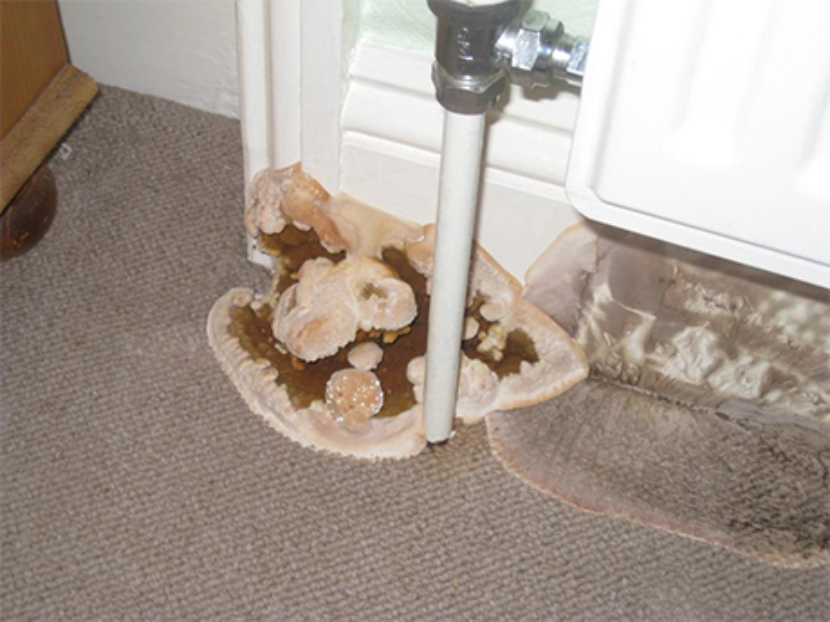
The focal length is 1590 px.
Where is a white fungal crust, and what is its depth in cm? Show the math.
Position in the image: (378, 314)
Opposite edges: (230, 292), (569, 386)
Apparent size = √((569 − 230)² + (386 − 292)²) = 352 px
Real size ≈ 16.7 cm
Depth = focal length × real size ÷ apparent size = 1590 × 16.7 ÷ 352 = 75.4 cm
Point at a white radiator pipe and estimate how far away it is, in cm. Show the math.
Position in the image: (450, 269)
Opposite edges: (435, 442), (464, 114)
Apparent size = √((464 − 435)² + (442 − 114)²) = 329 px
Real size ≈ 13.9 cm
Depth = focal length × real size ÷ apparent size = 1590 × 13.9 ÷ 329 = 67.2 cm
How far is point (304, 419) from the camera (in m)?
0.745
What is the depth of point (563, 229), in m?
0.739
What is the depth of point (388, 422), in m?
0.746
